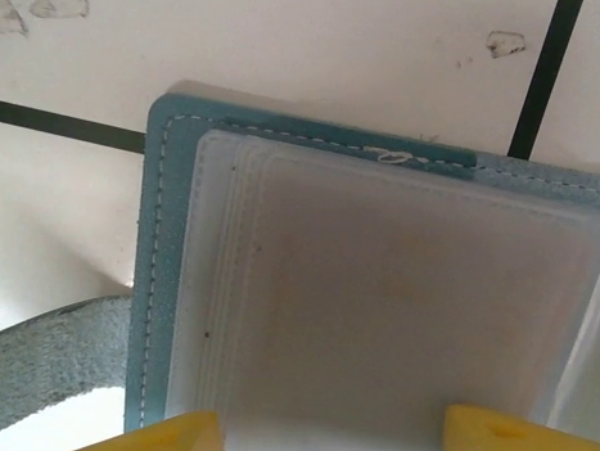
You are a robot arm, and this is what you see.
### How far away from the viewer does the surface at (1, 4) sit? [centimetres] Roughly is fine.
Looks like 9 centimetres.

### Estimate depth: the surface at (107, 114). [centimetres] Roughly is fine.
10 centimetres or so.

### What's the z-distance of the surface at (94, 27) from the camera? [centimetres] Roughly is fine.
9 centimetres, roughly.

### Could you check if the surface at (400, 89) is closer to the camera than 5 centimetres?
no

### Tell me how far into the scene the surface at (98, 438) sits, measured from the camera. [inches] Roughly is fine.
I'd say 5 inches.

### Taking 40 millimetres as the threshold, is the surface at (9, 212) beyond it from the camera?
yes

